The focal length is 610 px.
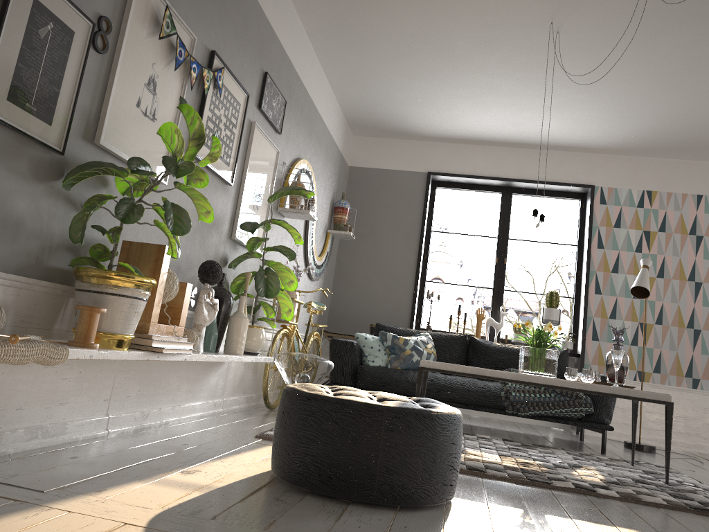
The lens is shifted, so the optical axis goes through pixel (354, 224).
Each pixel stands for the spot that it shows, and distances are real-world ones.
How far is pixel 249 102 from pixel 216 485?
2.58m

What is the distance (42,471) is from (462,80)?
4.57m

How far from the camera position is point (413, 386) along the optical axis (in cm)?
492

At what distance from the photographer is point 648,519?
250cm

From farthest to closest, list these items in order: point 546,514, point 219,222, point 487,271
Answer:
point 487,271 → point 219,222 → point 546,514

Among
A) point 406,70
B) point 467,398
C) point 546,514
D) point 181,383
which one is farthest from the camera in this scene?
point 406,70

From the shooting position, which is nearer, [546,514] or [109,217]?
[546,514]

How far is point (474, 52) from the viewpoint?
5006 mm

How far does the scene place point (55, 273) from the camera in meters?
2.28

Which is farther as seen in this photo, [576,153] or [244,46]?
[576,153]

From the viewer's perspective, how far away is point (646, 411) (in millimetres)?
6155

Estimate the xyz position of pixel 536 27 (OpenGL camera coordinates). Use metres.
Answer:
(1.34, 1.45, -4.51)

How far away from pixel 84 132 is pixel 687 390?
6109 millimetres

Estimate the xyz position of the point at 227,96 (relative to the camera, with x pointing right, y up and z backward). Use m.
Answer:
(-0.75, 0.75, -3.60)

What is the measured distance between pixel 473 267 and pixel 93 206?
36.2 metres

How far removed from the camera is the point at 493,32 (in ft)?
15.3

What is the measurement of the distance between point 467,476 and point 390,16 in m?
3.28

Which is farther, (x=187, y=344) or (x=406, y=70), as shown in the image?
(x=406, y=70)

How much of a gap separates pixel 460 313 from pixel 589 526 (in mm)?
4512

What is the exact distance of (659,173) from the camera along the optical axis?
6.66 metres

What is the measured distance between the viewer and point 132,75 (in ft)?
8.58

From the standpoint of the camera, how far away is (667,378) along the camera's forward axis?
20.3ft

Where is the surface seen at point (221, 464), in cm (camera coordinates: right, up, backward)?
(-52, -95, -242)
